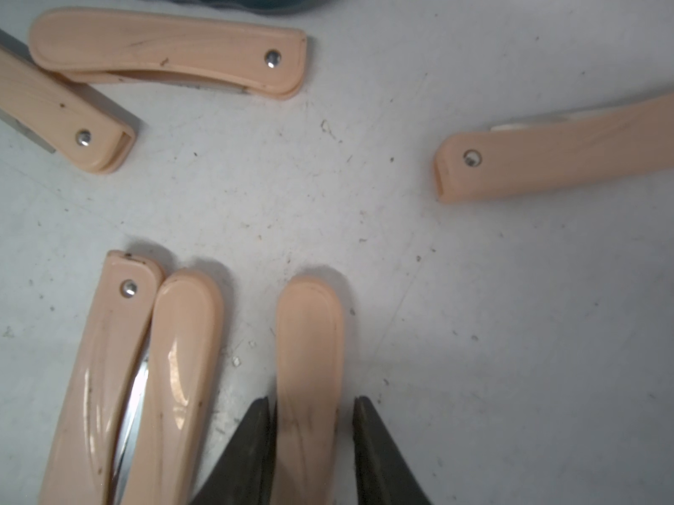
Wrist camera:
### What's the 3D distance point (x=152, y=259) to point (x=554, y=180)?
5 inches.

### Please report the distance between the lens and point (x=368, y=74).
4 inches.

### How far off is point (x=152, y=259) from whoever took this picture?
4 inches.

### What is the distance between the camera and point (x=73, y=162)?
4 inches.

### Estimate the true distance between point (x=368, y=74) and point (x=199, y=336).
4 inches.

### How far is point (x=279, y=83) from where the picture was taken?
4 inches.

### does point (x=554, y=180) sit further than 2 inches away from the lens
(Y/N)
Y.

